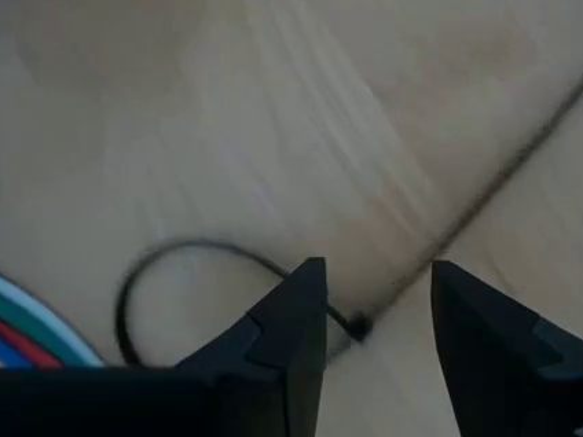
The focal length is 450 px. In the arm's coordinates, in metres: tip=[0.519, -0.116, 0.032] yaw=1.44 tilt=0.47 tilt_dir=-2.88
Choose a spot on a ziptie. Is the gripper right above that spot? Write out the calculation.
Ziptie: at (525, 154)
Going straight down, the gripper lands at: (379, 271)
Gap right in the picture: about 0.042 m
Gap up in the picture: about 0.034 m
Picture right, in the arm's axes = (cos(yaw), sin(yaw)) = (cos(1.44), sin(1.44)) = (0.130, 0.991)
Picture up, in the arm's axes = (-sin(yaw), cos(yaw)) = (-0.991, 0.130)
Move = gap right * picture right + gap up * picture up = 0.042 * (0.130, 0.991) + 0.034 * (-0.991, 0.130) = (-0.028, 0.046) m
Goal = tip + move = (0.519, -0.116) + (-0.028, 0.046) = (0.491, -0.070) m
Length of the move = sqrt((-0.028)^2 + 0.046^2) = 0.054 m
Lined up (within 0.02 m)? 0.054 >= 0.02, so no
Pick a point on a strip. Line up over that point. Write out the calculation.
Strip: at (362, 325)
Going straight down, the gripper lands at: (379, 271)
Gap right in the picture: about -0.005 m
Gap up in the picture: about -0.016 m
Picture right, in the arm's axes = (cos(yaw), sin(yaw)) = (cos(1.44), sin(1.44)) = (0.130, 0.991)
Picture up, in the arm's axes = (-sin(yaw), cos(yaw)) = (-0.991, 0.130)
Move = gap right * picture right + gap up * picture up = -0.005 * (0.130, 0.991) + (-0.016) * (-0.991, 0.130) = (0.015, -0.007) m
Goal = tip + move = (0.519, -0.116) + (0.015, -0.007) = (0.534, -0.123) m
Length of the move = sqrt(0.015^2 + (-0.007)^2) = 0.017 m
Already lined up (within 0.02 m)? 0.017 < 0.02, so yes
